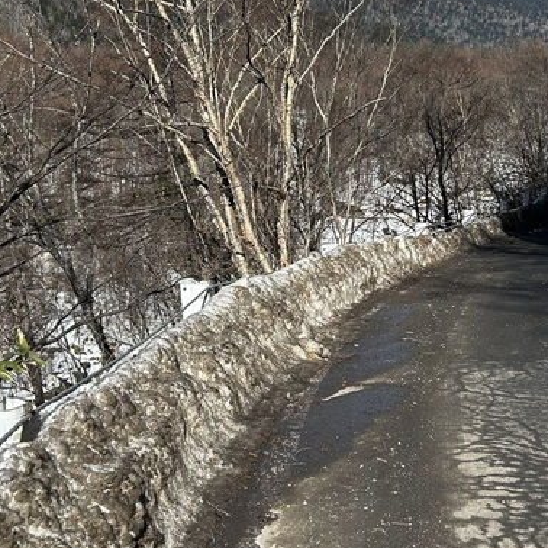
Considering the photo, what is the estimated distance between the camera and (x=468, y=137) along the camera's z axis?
3169 centimetres

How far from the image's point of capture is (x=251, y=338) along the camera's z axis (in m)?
6.58

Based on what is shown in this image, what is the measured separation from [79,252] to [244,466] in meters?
14.0

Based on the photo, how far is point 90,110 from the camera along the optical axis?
1146 centimetres

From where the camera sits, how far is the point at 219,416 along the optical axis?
5.19 m

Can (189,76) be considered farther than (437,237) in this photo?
No

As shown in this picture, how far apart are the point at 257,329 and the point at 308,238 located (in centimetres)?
717

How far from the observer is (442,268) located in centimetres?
1322

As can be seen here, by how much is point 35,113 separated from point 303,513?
43.0 ft

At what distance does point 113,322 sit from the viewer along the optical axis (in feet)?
64.8

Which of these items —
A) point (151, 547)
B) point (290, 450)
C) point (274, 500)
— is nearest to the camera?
point (151, 547)

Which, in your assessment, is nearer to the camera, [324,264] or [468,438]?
[468,438]

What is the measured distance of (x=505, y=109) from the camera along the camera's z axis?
3959cm

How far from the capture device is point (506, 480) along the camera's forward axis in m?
4.11

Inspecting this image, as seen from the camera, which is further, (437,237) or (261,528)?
(437,237)

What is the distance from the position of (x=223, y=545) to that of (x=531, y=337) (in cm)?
522

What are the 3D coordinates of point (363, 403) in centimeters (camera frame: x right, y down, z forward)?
(83, 120, 582)

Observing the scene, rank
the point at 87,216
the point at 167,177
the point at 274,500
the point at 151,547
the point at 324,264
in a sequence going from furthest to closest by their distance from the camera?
the point at 167,177
the point at 87,216
the point at 324,264
the point at 274,500
the point at 151,547

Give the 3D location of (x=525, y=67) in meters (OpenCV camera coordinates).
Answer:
(20.99, -17.24, 51.62)

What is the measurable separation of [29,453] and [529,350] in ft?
18.3

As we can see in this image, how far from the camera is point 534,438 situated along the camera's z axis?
472 cm

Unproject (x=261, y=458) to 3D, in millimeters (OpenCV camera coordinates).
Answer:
(-86, 1412, 4852)

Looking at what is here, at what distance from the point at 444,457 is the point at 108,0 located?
8.49 metres
